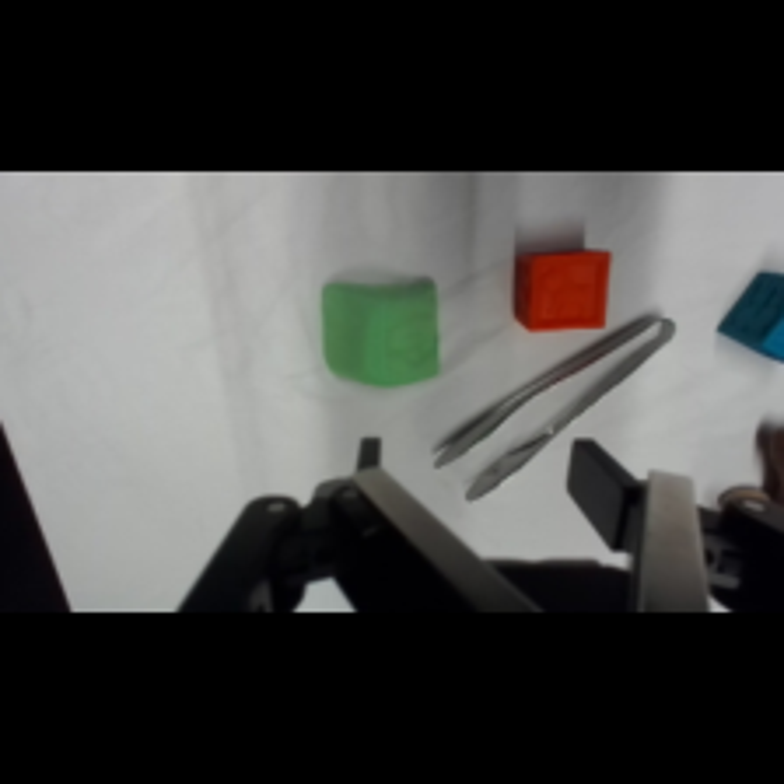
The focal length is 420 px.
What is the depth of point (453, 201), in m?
0.338
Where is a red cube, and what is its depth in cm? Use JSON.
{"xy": [561, 288], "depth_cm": 31.0}
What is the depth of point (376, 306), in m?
0.325
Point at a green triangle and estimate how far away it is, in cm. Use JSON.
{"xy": [379, 330], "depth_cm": 33.1}
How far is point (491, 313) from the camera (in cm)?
36.5
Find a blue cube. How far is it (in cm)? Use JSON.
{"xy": [761, 316], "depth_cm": 32.9}
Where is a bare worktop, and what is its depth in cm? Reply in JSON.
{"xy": [159, 351], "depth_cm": 38.9}
